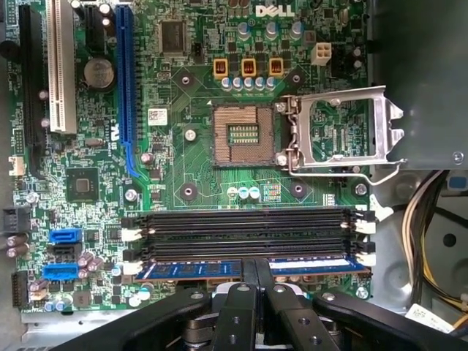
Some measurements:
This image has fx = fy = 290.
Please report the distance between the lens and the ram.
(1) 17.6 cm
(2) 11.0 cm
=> 1
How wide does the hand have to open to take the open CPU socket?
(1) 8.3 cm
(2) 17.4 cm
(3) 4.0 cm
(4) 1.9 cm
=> 3
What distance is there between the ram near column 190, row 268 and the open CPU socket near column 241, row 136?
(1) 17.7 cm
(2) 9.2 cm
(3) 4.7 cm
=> 2
